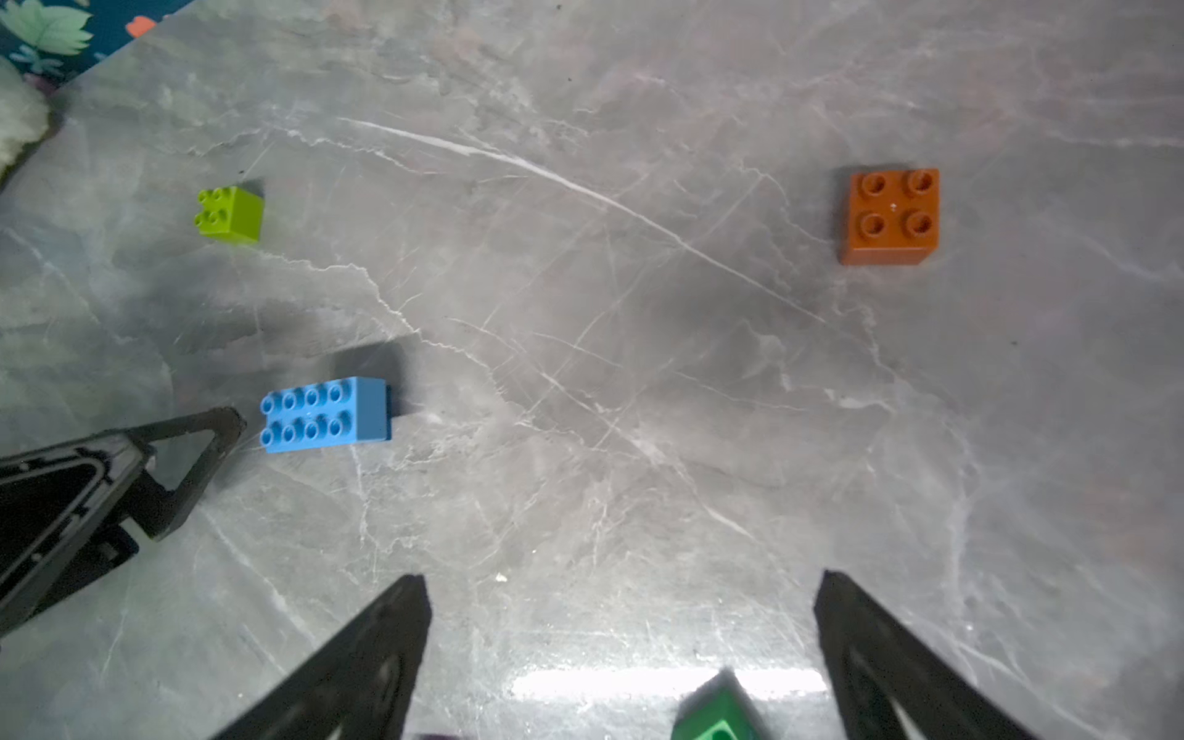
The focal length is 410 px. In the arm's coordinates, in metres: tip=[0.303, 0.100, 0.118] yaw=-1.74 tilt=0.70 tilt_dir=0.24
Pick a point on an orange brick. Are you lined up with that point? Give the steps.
Orange brick: at (890, 214)
Spot straight below the gripper: (685, 515)
Gap right in the image ≈ 0.088 m
Gap up in the image ≈ 0.119 m
Image right, in the arm's axes = (cos(yaw), sin(yaw)) = (cos(-1.74), sin(-1.74)) = (-0.168, -0.986)
Image up, in the arm's axes = (-sin(yaw), cos(yaw)) = (0.986, -0.168)
Move = gap right × image right + gap up × image up = 0.088 × (-0.168, -0.986) + 0.119 × (0.986, -0.168) = (0.103, -0.107) m
Goal = tip + move = (0.303, 0.100) + (0.103, -0.107) = (0.406, -0.007) m
Distance to move = √(0.103² + (-0.107)²) = 0.149 m
Lined up (within 0.02 m)? 0.149 ≥ 0.02, so no
